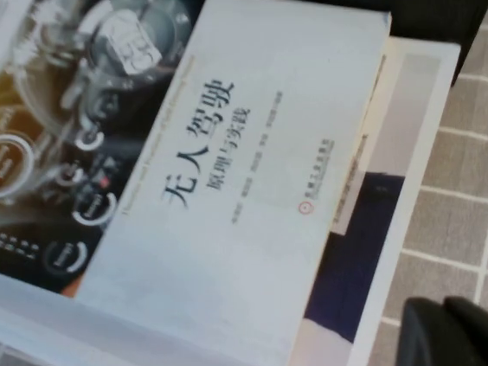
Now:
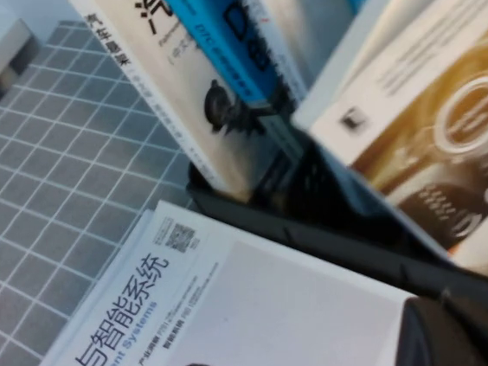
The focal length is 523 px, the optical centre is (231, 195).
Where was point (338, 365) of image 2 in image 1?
[252, 105]
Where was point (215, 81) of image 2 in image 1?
out of view
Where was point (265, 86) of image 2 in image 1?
out of view
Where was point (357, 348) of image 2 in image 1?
[272, 83]
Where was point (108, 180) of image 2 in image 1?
out of view
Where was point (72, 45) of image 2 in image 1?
out of view
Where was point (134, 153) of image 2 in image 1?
out of view
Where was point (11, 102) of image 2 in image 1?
out of view
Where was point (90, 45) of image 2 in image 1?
out of view
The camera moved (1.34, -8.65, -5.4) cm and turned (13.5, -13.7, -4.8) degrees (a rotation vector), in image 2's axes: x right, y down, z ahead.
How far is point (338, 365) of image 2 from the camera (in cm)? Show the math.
Same point in image 1: (252, 105)
Lens distortion: small
With the camera's turn undone = (252, 105) rotated by (-13.5, 13.7, 4.8) degrees = (383, 236)
Parallax in y = 236 - 365 = -129 px
Pixels from centre = 236 - 195 = 41 px
Depth = (focal length * move down - pixels from centre * move ahead) / parallax = (523 * (-8.65) - 41 * (-5.4)) / (-129) = (-4523.95 - (-221.4)) / (-129) = -4302.55 / (-129) = 33.4 cm
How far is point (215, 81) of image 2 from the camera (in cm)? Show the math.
Same point in image 1: out of view, so can't triangulate
Estimated depth ≈ 36.0 cm
